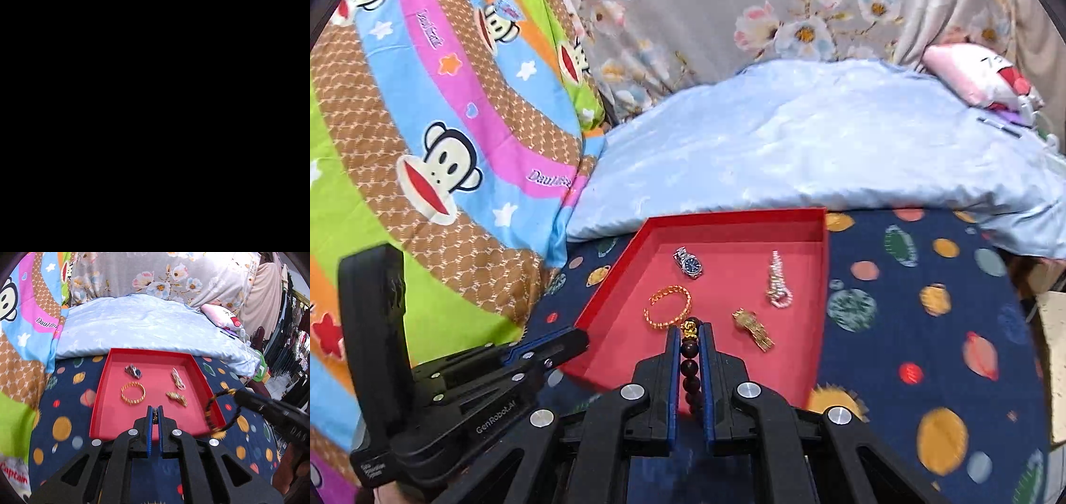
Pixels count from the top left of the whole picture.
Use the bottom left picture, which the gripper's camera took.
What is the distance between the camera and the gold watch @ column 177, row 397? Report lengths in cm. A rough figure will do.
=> 27 centimetres
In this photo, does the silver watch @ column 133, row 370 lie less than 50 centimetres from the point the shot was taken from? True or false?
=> true
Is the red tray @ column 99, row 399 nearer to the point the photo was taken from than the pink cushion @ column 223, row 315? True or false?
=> true
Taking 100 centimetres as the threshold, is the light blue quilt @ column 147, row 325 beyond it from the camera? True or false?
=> false
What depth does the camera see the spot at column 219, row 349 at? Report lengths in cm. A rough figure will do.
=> 48 centimetres
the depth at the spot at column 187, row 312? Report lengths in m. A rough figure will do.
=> 0.92 metres
